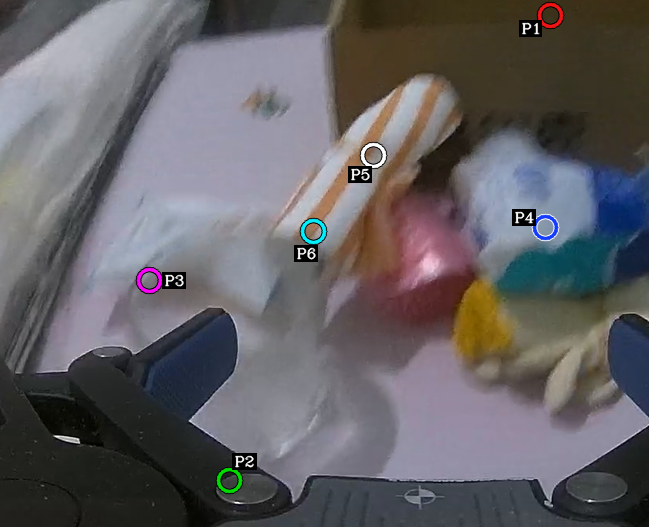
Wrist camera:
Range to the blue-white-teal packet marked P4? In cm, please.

22.5

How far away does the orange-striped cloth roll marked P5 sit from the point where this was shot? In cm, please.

27.1

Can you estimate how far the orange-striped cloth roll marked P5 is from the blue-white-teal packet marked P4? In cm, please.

8.8

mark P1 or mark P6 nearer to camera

mark P6

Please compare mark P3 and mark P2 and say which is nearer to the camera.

mark P2

